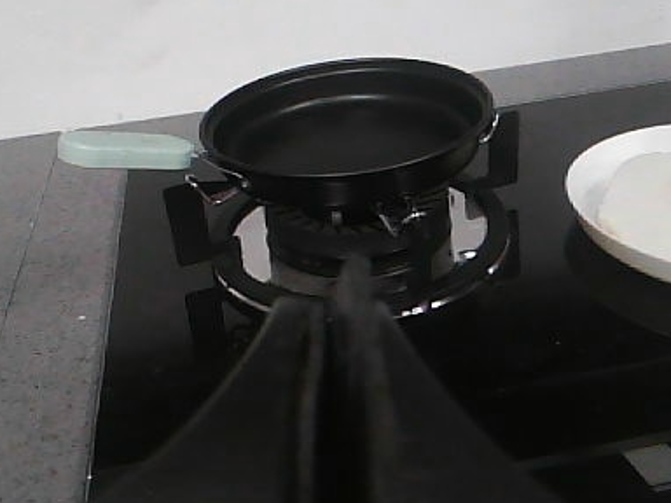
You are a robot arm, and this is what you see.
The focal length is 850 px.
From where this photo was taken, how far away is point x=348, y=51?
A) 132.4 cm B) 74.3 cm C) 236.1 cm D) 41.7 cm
B)
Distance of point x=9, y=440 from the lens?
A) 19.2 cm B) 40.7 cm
B)
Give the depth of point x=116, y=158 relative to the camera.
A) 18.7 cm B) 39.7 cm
B)
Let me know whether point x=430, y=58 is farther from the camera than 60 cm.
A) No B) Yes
B)
